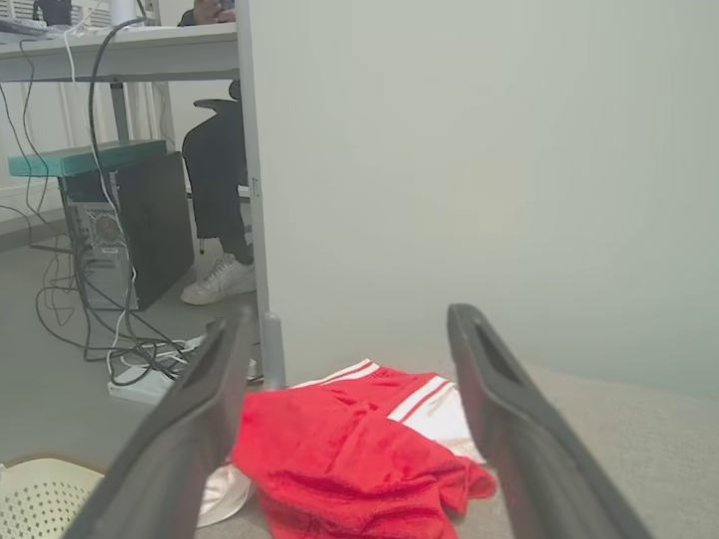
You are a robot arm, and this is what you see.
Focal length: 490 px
Q1. Compute the depth of the point at (412, 100) in camera coordinates.
A1. It's about 75.1 centimetres away.

Q2. What is the depth value of the point at (222, 215)?
A2. 165.8 centimetres.

Q3. Please report the distance between the lens and the garment at (359, 491).
A3. The camera is 30.2 centimetres from the garment at (359, 491).

